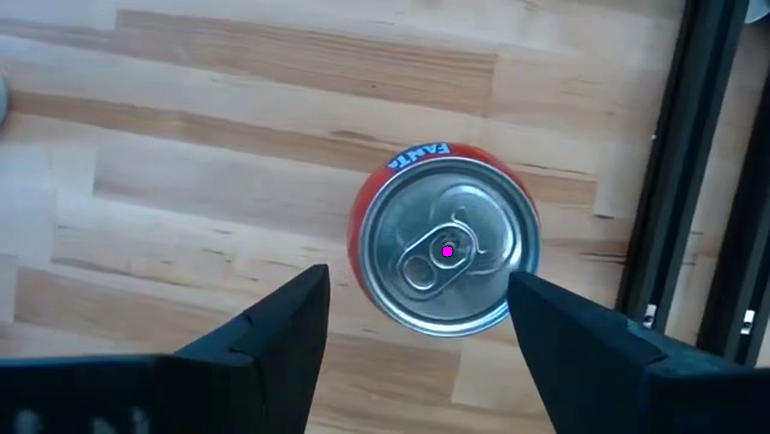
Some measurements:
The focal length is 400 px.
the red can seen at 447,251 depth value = 5.2 in
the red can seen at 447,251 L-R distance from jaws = 0.3 in to the right
